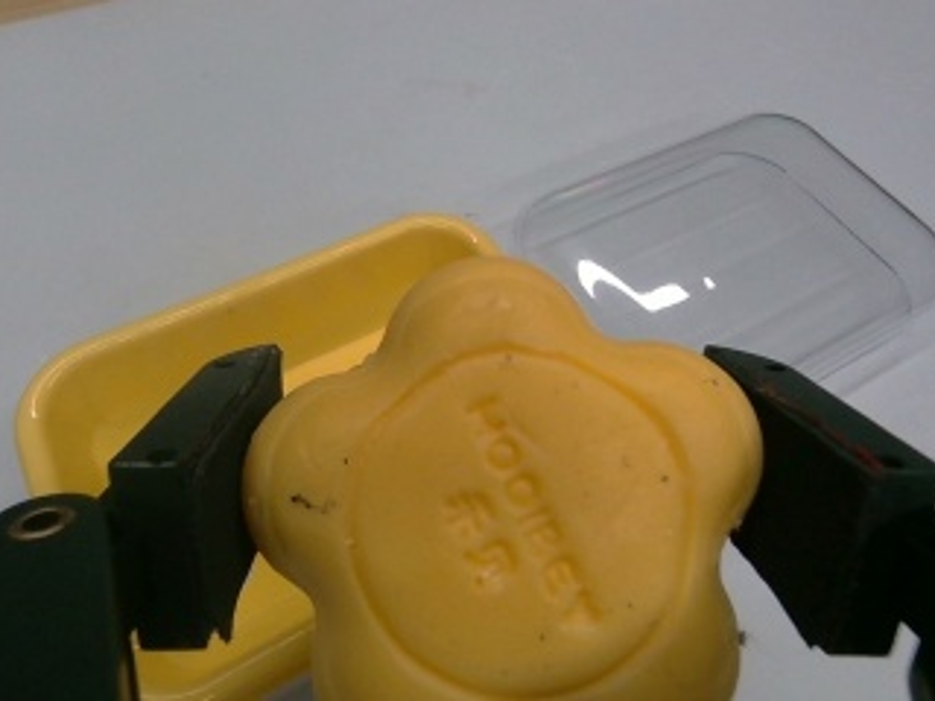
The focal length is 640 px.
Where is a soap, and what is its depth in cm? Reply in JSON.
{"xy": [501, 480], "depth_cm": 6.5}
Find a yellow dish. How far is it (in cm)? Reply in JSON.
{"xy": [311, 308], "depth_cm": 17.8}
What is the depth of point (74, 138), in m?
0.24
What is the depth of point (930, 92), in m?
0.28
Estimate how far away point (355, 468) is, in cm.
6.8
